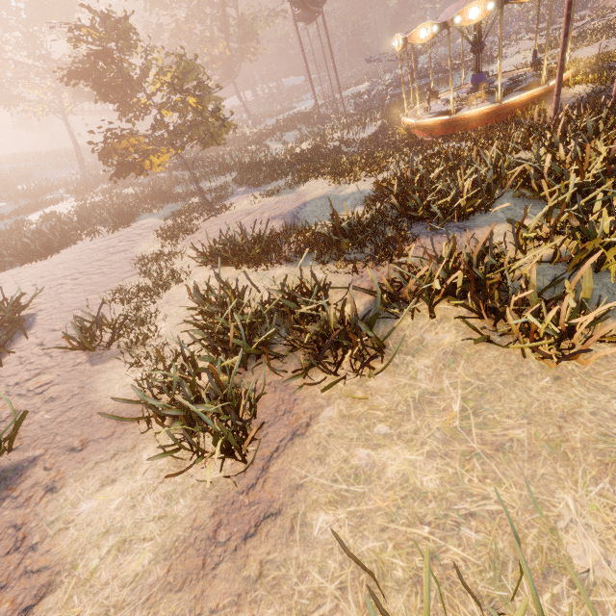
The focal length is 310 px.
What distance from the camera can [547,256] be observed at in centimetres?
567

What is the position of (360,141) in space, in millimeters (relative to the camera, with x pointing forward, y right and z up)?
(22734, 3872, 12255)

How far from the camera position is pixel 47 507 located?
4.33 meters

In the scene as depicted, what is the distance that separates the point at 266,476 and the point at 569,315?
4532mm

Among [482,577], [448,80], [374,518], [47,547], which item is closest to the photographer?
[482,577]

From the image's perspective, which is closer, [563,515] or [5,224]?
[563,515]

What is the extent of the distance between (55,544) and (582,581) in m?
5.70

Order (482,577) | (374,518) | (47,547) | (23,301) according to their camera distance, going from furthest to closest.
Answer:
1. (23,301)
2. (47,547)
3. (374,518)
4. (482,577)

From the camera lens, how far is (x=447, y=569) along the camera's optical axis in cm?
290

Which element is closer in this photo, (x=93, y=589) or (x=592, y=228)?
(x=93, y=589)

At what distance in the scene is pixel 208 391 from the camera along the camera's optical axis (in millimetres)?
5730

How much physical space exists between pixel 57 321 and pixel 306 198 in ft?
31.3

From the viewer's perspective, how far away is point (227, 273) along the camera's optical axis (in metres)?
9.66

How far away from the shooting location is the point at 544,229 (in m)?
5.88

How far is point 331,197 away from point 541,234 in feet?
24.1

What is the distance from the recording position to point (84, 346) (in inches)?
298

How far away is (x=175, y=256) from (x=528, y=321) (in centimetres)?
1164

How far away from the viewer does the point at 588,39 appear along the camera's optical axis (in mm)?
23156

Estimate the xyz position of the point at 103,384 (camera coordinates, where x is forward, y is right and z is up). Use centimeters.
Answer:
(648, -431, -161)

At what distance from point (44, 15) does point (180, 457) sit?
35.9 metres

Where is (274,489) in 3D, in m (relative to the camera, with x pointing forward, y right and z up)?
(3.94, -0.42, -2.32)

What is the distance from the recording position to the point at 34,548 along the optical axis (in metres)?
3.90

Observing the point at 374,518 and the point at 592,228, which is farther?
the point at 592,228
